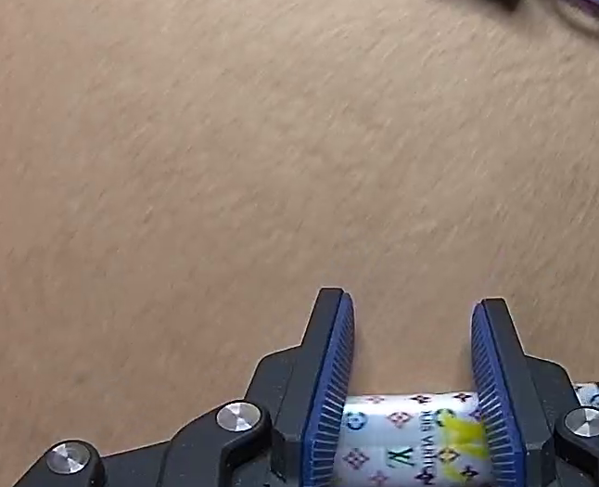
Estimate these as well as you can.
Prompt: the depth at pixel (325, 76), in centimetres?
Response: 15.5

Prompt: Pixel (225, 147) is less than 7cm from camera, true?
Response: no

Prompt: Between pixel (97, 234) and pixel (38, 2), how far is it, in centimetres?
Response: 9.2

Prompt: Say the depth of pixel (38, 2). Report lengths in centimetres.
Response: 17.1

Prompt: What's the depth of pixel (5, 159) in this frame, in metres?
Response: 0.151

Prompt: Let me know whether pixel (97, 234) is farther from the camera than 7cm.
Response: yes

